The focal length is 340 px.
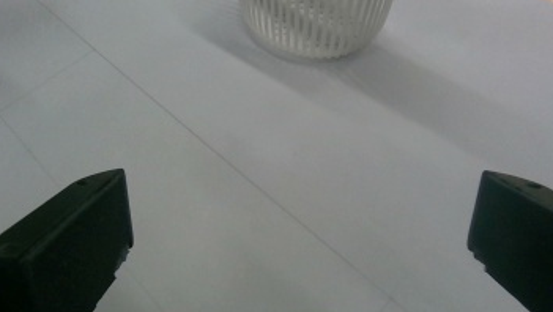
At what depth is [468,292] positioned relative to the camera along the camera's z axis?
190mm

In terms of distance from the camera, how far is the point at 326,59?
11.11 inches

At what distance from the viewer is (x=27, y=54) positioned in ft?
0.979

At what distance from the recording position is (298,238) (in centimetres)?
20.8

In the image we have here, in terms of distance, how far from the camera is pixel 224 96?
26.7cm

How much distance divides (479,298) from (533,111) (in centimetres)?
14.7

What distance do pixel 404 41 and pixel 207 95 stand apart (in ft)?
0.554

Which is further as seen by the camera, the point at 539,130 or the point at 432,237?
the point at 539,130

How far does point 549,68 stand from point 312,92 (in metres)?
0.184

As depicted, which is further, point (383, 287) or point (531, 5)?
point (531, 5)

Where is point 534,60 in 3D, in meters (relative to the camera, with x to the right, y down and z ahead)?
(0.204, -0.075, 0.276)

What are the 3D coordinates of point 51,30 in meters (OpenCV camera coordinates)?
(-0.210, -0.117, 0.314)

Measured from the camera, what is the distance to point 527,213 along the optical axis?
0.250 feet

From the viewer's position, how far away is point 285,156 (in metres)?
0.237

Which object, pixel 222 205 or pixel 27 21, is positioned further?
pixel 27 21

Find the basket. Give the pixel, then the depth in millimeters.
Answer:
[315,13], 236 millimeters

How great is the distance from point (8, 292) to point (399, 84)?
0.872 feet

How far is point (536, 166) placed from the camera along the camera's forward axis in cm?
22.8
